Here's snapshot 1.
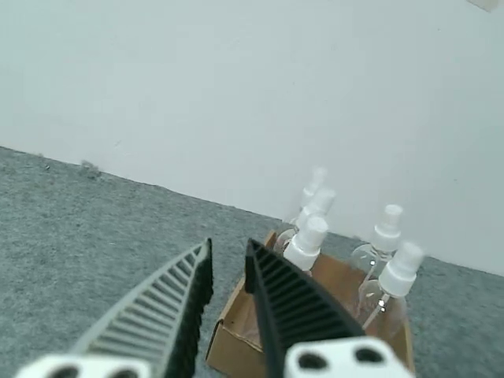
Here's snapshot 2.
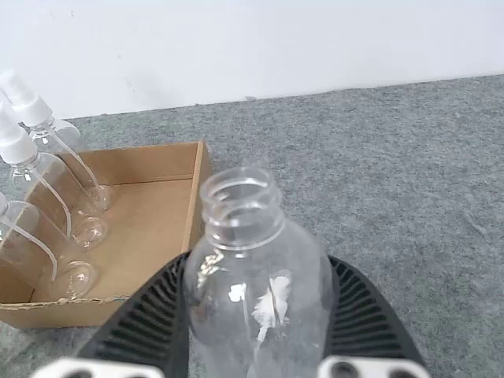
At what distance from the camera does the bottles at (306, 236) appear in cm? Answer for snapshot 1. 26.6 centimetres
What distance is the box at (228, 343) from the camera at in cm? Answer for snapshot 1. 29.2 centimetres
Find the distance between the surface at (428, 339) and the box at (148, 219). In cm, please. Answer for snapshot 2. 25.8 centimetres
